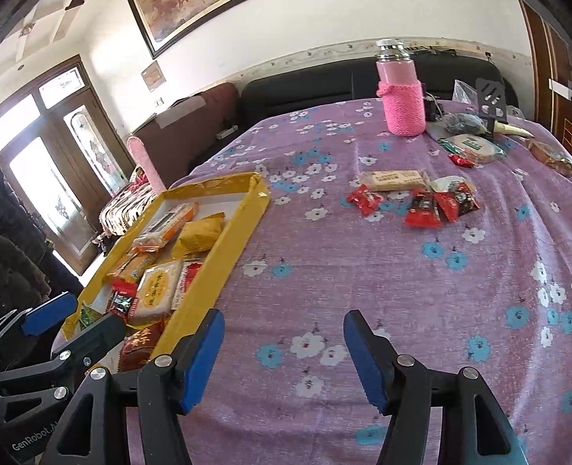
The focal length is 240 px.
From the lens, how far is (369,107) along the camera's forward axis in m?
0.52

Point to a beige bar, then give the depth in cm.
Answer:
(391, 179), 27.5 cm

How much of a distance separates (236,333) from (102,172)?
129.61 inches

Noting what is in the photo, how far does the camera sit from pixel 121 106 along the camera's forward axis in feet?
7.19

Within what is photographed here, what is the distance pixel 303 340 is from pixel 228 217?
21.4 cm

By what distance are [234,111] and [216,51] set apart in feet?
1.96

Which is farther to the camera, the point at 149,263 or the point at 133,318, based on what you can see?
the point at 149,263

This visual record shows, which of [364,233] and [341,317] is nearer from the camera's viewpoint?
[341,317]

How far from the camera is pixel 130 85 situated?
1.93 meters

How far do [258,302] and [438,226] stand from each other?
19.4cm

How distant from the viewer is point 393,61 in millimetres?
296

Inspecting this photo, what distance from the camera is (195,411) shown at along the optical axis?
14.4 cm

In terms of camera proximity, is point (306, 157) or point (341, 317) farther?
point (306, 157)

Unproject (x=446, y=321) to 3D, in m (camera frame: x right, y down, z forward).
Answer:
(0.124, 0.065, 0.144)

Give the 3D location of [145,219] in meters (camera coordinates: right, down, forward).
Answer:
(-0.249, -0.027, 0.374)

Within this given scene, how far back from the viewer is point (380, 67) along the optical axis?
1.059 ft

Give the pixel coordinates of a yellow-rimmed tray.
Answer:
[234, 233]

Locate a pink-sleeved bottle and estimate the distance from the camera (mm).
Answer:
(403,97), 327 mm

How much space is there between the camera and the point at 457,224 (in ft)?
0.68

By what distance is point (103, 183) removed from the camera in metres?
2.37
